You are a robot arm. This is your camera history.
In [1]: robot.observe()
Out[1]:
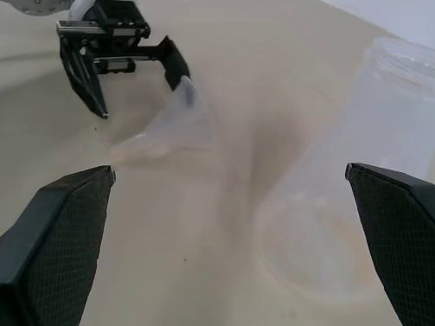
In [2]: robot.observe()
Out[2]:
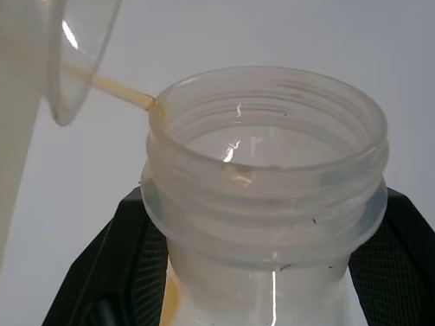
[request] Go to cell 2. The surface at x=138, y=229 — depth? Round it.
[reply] 7 cm
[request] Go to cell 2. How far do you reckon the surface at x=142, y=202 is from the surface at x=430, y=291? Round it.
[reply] 6 cm
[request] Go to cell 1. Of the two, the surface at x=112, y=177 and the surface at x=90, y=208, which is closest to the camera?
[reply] the surface at x=90, y=208
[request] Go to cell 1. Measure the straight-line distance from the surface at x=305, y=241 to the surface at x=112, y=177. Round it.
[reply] 15 cm
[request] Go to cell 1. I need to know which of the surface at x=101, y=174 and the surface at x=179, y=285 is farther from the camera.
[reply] the surface at x=179, y=285
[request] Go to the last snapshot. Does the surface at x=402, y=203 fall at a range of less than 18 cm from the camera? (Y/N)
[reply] Y
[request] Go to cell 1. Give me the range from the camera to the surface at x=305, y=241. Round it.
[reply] 22 cm
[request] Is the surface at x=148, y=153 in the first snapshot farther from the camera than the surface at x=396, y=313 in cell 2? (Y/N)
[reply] Y
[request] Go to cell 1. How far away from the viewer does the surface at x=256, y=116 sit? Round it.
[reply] 34 cm
